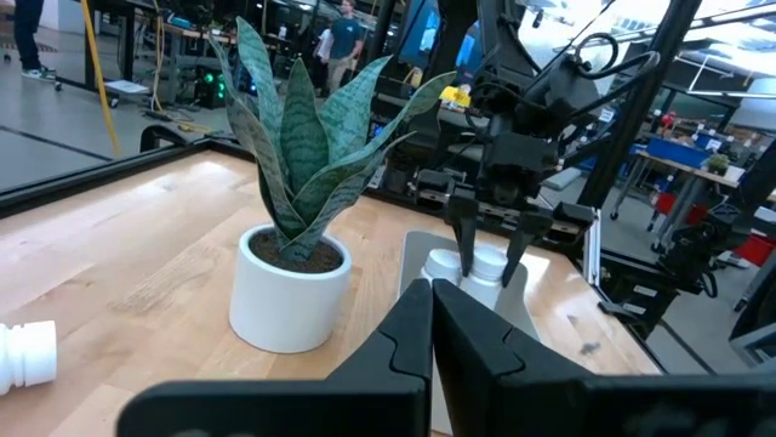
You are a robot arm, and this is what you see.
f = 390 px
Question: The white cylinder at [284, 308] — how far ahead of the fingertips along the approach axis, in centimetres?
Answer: Around 16.6 centimeters.

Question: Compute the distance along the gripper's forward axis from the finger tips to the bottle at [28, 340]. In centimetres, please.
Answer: Around 9.1 centimeters.

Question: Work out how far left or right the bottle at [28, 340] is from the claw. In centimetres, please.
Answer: 22.1 centimeters to the left.

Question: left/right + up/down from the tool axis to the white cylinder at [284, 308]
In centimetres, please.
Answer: 9.4 centimeters to the left / 11.1 centimeters down.

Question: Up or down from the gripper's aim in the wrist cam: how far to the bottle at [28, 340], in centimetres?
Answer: 8.6 centimeters down.

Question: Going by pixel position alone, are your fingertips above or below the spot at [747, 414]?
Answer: Above.

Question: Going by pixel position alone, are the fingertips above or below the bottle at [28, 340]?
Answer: Above.

